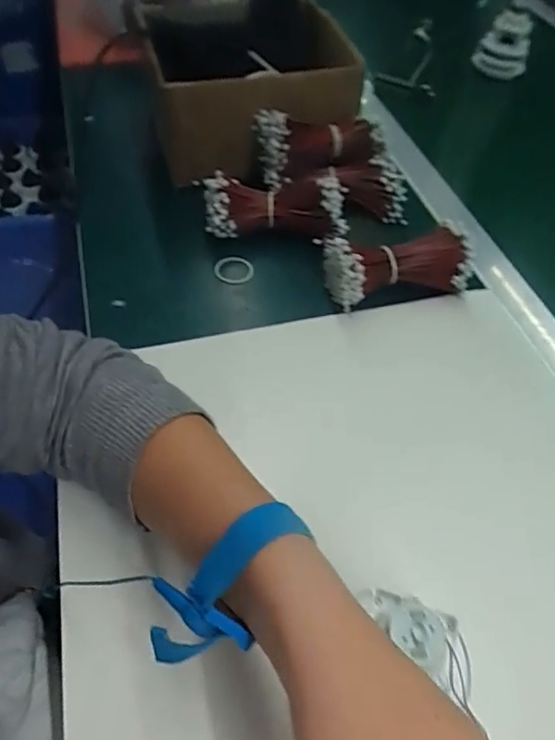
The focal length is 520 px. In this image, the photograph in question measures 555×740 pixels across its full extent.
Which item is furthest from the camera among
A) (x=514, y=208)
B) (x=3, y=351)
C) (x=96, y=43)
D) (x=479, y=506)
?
(x=514, y=208)

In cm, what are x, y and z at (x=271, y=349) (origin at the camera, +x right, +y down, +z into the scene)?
(-0.5, -1.8, 45.0)

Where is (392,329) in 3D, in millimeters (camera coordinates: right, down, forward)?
(99, -35, 451)

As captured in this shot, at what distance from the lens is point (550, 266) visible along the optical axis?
3.502ft

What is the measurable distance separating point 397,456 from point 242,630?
31.0 cm

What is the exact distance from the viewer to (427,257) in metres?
0.446

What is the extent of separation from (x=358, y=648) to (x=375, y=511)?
13.79 inches

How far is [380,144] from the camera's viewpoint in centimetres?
51.2

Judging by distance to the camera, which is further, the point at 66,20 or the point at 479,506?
the point at 66,20

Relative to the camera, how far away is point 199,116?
0.507m

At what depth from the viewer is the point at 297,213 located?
478 mm

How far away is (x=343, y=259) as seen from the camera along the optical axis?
1.407 feet

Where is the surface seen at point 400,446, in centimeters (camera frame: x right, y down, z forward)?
(11.7, 7.3, 49.9)

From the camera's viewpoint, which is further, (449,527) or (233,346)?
(449,527)

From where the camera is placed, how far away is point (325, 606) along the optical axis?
0.196 meters

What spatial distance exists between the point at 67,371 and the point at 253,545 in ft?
0.501

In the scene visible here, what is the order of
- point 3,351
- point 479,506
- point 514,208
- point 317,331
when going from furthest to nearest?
1. point 514,208
2. point 479,506
3. point 317,331
4. point 3,351

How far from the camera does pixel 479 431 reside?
0.471 meters

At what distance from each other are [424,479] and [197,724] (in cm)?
30.3

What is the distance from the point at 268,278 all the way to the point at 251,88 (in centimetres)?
16.5

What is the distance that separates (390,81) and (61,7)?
0.458 m

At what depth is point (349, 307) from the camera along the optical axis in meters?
0.447

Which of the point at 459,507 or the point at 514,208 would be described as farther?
the point at 514,208
